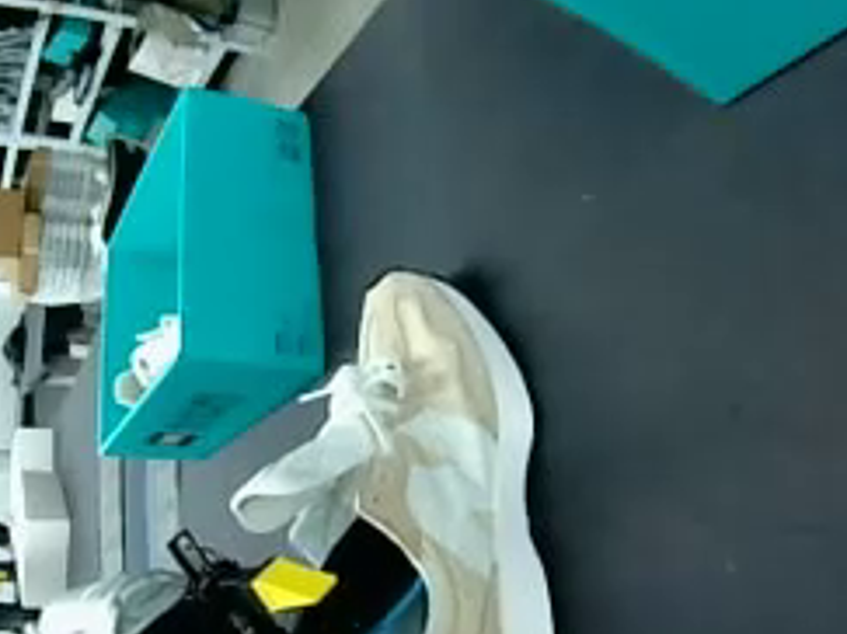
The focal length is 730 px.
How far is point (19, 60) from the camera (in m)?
3.138
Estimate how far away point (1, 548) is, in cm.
384.9
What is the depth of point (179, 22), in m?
3.037
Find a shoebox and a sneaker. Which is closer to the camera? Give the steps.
Shoebox: pixel (214, 245), depth ~ 63.5 cm
Sneaker: pixel (423, 440), depth ~ 40.7 cm
Compare the depths: 40.7 < 63.5
Closer to the camera: sneaker
